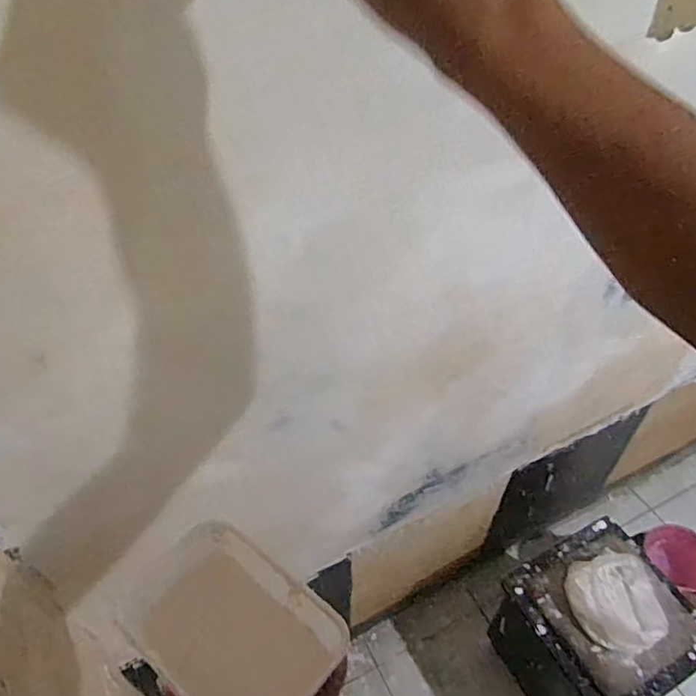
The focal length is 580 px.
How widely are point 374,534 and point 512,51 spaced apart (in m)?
0.90

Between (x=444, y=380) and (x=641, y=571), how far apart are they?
666 millimetres

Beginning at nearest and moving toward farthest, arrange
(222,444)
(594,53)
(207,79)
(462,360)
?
(594,53) → (207,79) → (222,444) → (462,360)

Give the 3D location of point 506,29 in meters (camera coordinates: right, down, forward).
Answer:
(0.071, -0.143, 0.262)

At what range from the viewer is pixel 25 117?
349mm

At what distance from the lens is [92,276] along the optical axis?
0.45 meters

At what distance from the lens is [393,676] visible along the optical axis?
134.9 centimetres

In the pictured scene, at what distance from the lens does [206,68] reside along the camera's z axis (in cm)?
38.5

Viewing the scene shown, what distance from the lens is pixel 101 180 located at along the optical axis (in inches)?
15.72

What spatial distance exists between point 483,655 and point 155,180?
142.3 centimetres

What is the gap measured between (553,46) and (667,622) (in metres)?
1.14

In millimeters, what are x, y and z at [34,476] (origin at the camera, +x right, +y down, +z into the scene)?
(-304, 124, 552)

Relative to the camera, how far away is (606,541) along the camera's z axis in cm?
120.7

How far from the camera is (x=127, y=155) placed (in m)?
0.40

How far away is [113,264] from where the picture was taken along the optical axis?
17.55 inches

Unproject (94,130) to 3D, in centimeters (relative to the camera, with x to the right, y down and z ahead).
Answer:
(-16.7, -14.2, 37.7)

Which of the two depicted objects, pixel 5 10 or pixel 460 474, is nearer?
pixel 5 10

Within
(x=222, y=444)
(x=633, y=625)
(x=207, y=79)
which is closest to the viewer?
(x=207, y=79)

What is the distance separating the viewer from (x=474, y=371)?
2.688 ft

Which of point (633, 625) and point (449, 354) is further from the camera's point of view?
point (633, 625)

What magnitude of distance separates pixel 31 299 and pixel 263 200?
0.19 meters

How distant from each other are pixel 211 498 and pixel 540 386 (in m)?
0.58

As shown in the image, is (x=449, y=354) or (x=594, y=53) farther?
(x=449, y=354)
